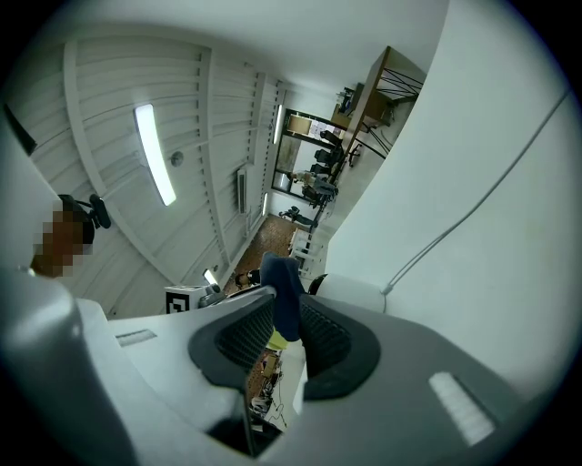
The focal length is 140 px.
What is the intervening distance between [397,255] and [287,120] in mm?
5132

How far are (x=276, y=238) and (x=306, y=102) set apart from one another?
14.925 ft

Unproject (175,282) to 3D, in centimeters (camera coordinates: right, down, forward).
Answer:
(-222.9, 105.8, 218.2)

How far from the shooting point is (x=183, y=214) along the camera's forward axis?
7.201ft

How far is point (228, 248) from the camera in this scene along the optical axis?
14.277 feet

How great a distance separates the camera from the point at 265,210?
16.624 feet

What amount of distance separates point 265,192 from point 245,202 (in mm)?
1170

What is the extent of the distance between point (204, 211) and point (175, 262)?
4.090ft

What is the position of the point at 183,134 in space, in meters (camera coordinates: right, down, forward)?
(-1.558, -1.400, 1.499)

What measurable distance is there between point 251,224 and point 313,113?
4279 millimetres

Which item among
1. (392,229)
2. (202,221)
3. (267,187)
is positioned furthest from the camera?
(267,187)

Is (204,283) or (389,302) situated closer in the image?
(389,302)

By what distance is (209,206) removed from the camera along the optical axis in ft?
9.540

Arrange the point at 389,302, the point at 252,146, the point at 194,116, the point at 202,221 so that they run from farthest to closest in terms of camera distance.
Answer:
1. the point at 252,146
2. the point at 202,221
3. the point at 194,116
4. the point at 389,302

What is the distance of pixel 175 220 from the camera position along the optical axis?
6.689 feet

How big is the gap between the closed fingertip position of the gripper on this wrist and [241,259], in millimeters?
5024

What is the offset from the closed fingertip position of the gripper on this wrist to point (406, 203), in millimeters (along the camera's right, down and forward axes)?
(214, -98, 93)

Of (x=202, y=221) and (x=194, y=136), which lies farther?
(x=202, y=221)

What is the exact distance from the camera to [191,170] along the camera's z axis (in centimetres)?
199.9

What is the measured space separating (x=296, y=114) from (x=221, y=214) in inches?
151.84

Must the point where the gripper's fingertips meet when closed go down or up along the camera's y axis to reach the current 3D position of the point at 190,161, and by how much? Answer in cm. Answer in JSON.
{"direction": "up", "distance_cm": 118.5}

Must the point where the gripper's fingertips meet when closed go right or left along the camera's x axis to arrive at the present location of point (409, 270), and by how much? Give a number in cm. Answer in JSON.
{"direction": "right", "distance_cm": 17.0}

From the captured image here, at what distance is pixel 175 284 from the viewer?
218.1 centimetres

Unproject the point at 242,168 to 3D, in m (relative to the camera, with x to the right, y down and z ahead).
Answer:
(-1.208, -1.566, 3.327)

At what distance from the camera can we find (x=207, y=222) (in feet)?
10.046

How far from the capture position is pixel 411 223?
17.3cm
